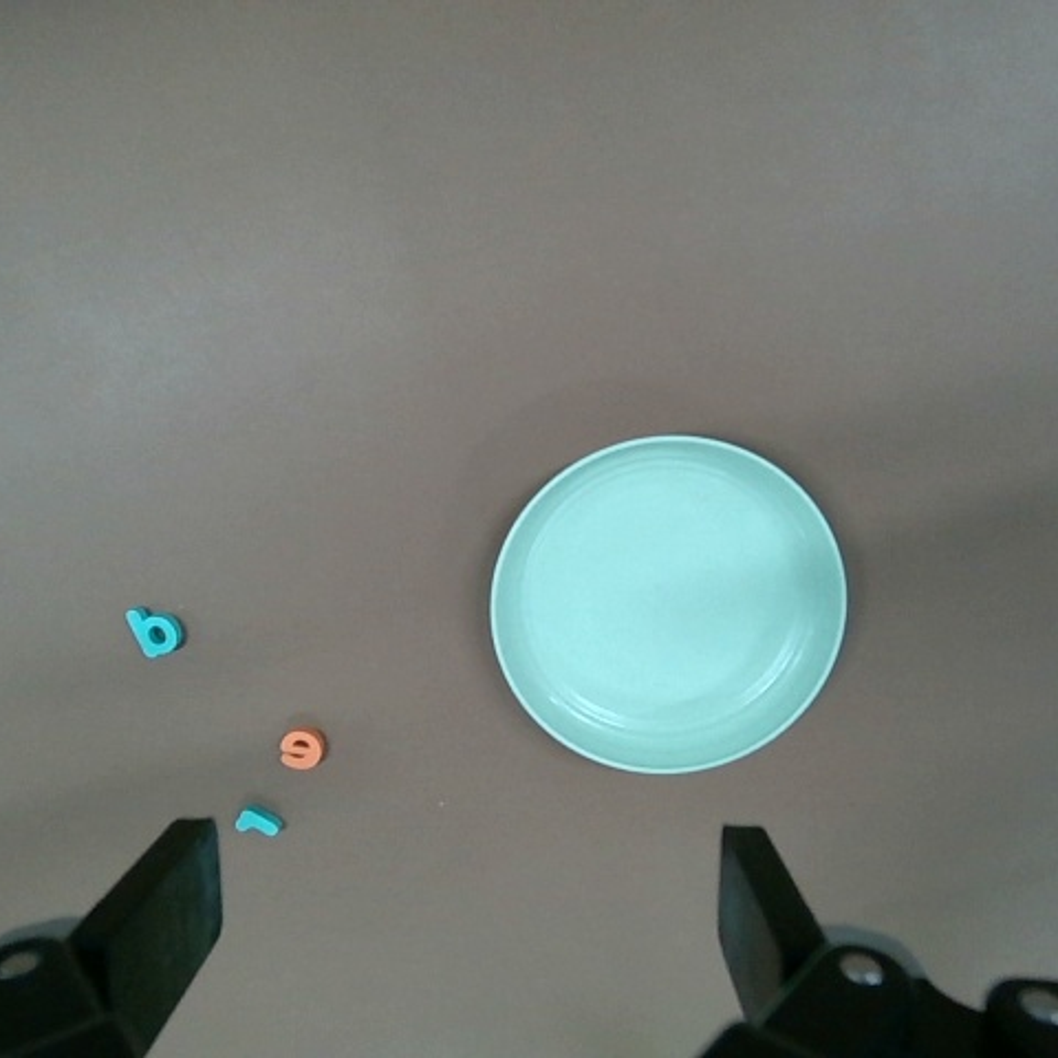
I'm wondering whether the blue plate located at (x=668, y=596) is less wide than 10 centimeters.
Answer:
no
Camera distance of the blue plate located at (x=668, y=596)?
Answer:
49.9 centimeters
